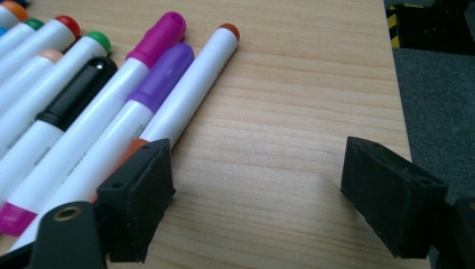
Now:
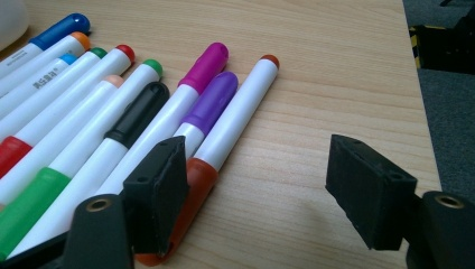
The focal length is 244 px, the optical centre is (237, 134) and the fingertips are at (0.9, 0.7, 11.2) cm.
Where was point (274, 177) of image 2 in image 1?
[235, 158]
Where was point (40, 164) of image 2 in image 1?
out of view
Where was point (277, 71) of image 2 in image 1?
[237, 42]
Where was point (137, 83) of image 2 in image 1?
[77, 58]
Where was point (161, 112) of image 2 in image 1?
[105, 90]
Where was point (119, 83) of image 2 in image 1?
[56, 58]
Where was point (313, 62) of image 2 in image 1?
[281, 33]
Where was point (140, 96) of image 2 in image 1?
[81, 73]
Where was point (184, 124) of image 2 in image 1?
[130, 102]
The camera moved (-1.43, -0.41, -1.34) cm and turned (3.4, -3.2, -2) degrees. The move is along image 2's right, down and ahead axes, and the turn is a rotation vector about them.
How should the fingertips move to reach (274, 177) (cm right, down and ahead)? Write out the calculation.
Match in image 1: (235, 158)
Lens distortion: small
Corrected for the turn = (235, 158) rotated by (-3.4, 3.2, 2) degrees = (248, 173)
Disparity in x = 248 − 274 = -26 px
Pixels from centre = 248 − 237 = 11 px
Depth = (focal length × move right − pixels from centre × move ahead) ÷ disparity = (244 × (-1.43) − 11 × (-1.34)) ÷ (-26) = (-348.92 − (-14.74)) ÷ (-26) = -334.18 ÷ (-26) = 12.9 cm
Right of the camera = (x − centre x) × depth ÷ focal length = (274 − 237) × 12.9 ÷ 244 = 2.0 cm
Down from the camera = (y − centre y) × depth ÷ focal length = (177 − 134) × 12.9 ÷ 244 = 2.3 cm
Offset = (right, down, depth) − fingertips = (2.0, 2.3, 12.9) − (0.9, 0.7, 11.2) = (1.1, 1.6, 1.7) cm
Is that point where the fingertips would close? no
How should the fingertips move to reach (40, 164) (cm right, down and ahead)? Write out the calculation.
Match in image 1: out of view, so can't triangulate
Depth ≈ 12.0 cm
Right of the camera = (x − centre x) × depth ÷ focal length = (40 − 237) × 12.0 ÷ 244 = -9.7 cm
Down from the camera = (y − centre y) × depth ÷ focal length = (164 − 134) × 12.0 ÷ 244 = 1.5 cm
Offset = (right, down, depth) − fingertips = (-9.7, 1.5, 12.0) − (0.9, 0.7, 11.2) = (-10.6, 0.8, 0.8) cm
Is that point where the fingertips would close? no
